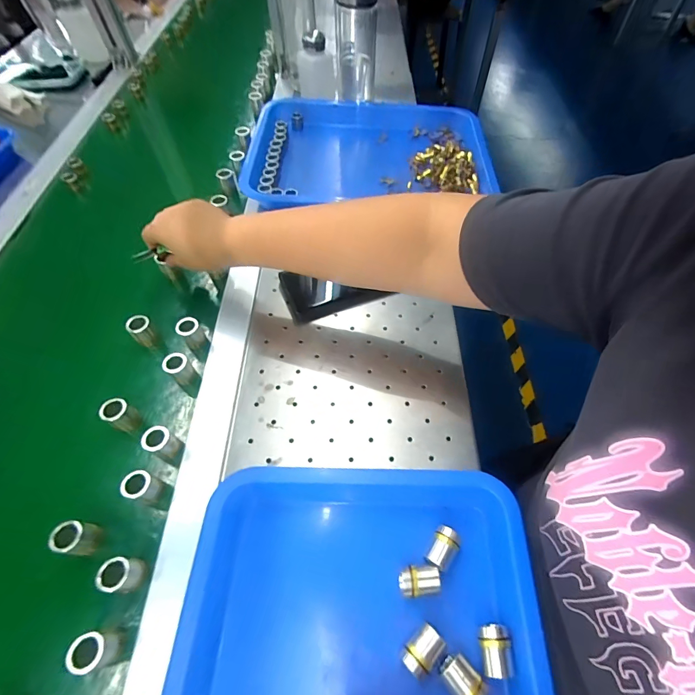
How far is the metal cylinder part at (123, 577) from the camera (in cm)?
28.9
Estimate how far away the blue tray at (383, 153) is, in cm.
62.3
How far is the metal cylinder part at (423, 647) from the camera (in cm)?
27.6
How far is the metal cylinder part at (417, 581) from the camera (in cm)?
30.2
